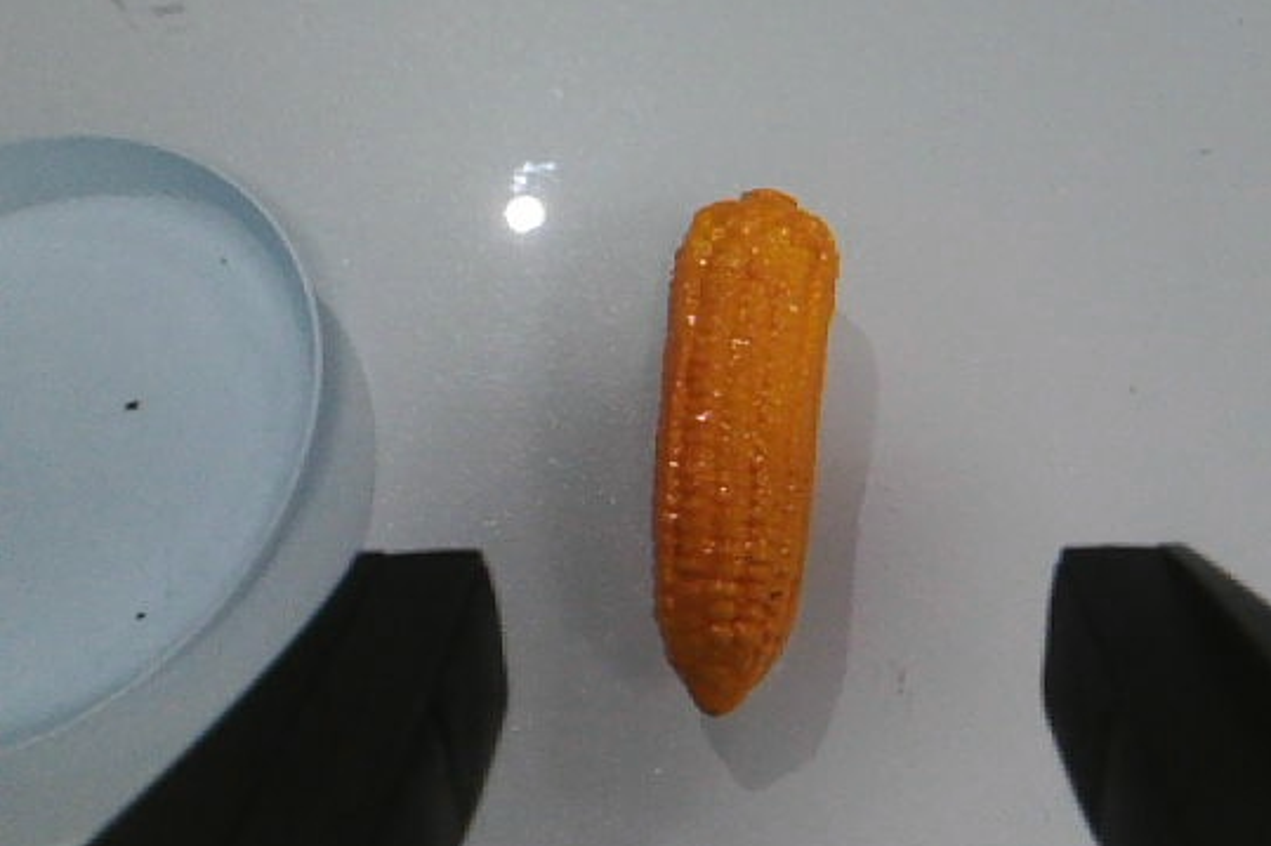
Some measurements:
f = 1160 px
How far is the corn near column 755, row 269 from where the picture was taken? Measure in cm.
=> 30.4cm from the camera.
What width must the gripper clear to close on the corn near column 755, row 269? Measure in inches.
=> Somewhere near 1.5in.
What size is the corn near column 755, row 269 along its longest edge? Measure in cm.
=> Around 13.7cm, longest side.
